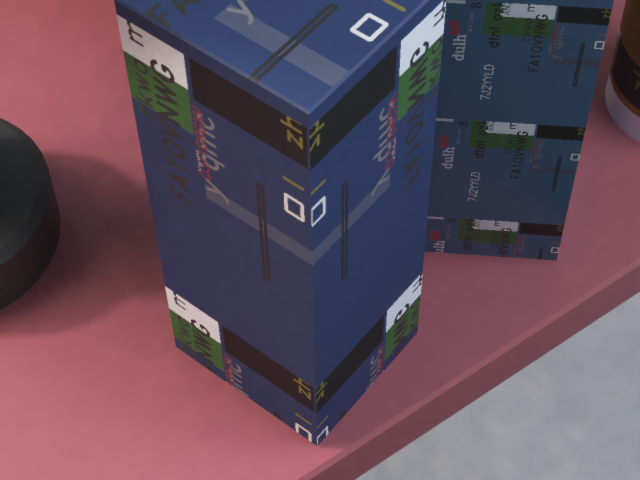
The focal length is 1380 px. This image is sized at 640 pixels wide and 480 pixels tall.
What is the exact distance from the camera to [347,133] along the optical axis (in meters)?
0.413

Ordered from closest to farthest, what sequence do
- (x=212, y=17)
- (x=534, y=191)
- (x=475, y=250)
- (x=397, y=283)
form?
(x=212, y=17) < (x=397, y=283) < (x=534, y=191) < (x=475, y=250)

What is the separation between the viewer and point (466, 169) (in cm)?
55.2

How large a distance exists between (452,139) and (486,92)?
0.030 m

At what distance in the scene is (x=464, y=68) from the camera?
19.90 inches

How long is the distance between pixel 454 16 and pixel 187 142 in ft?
0.359

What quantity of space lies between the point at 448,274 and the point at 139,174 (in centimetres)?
14.8

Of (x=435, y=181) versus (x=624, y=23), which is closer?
(x=435, y=181)

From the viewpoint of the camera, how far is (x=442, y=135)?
0.536 m

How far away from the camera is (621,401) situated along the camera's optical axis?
5.278ft

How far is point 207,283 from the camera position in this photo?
50.8cm

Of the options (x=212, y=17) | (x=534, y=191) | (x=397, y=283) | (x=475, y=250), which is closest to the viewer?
(x=212, y=17)

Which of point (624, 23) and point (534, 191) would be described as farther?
point (624, 23)

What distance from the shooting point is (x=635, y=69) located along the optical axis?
23.96 inches

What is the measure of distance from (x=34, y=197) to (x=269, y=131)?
20.0cm

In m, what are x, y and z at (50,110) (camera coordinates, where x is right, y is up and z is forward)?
(-0.127, 0.061, 0.651)

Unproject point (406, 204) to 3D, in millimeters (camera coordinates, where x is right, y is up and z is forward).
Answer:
(30, 12, 485)

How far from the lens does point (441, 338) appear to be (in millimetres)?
574

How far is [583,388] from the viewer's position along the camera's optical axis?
1620 mm

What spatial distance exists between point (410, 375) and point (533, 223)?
82 millimetres

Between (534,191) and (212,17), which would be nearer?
(212,17)

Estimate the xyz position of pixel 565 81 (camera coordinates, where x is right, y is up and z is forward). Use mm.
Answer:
(90, 58, 506)

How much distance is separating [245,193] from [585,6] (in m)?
0.137
